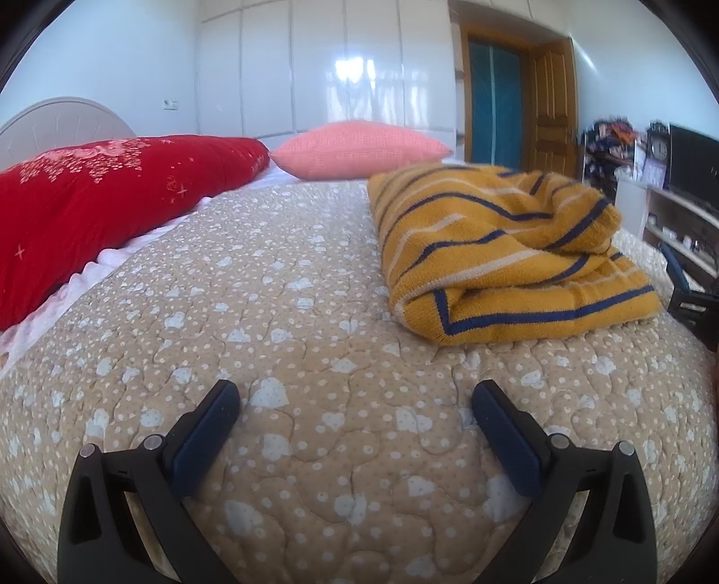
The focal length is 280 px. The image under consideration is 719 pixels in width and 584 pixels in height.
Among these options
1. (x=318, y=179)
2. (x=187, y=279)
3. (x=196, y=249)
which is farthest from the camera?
(x=318, y=179)

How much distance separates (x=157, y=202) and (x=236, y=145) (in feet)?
1.50

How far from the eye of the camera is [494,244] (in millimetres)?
139

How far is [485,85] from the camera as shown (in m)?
2.07

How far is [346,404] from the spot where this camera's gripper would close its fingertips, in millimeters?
19

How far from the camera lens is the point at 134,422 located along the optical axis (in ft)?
0.31

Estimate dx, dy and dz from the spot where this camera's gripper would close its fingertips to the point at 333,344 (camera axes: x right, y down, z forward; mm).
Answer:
(-12, -11, 17)

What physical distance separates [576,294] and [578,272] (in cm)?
2.2

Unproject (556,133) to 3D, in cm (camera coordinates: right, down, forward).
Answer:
(191.5, -159.4, 174.9)

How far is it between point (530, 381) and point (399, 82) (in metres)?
2.25

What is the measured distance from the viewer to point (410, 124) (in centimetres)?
178.3

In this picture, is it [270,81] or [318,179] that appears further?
[270,81]

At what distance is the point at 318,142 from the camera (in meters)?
0.55

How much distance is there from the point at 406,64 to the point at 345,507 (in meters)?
2.36

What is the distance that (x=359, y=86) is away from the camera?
5.282 ft

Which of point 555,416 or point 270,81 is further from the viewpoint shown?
point 270,81

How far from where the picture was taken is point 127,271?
23.6 centimetres

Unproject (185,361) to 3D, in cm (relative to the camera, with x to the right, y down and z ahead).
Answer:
(-9.6, 3.5, 13.3)

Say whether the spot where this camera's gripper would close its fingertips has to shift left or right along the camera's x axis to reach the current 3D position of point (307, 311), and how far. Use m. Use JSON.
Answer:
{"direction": "left", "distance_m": 0.030}

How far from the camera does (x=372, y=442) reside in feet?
0.32

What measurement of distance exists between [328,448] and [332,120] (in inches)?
86.21

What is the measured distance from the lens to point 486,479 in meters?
0.08

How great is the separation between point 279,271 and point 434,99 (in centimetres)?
220.4

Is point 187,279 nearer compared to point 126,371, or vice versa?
point 126,371

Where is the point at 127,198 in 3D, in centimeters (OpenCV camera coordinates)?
(-38.4, -17.3, 32.6)

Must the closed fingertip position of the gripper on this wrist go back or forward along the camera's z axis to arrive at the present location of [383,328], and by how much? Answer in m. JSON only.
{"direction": "forward", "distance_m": 0.026}

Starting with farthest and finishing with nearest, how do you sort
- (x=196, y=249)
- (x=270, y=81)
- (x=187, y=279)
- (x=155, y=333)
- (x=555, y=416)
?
(x=270, y=81) > (x=196, y=249) > (x=187, y=279) > (x=155, y=333) > (x=555, y=416)
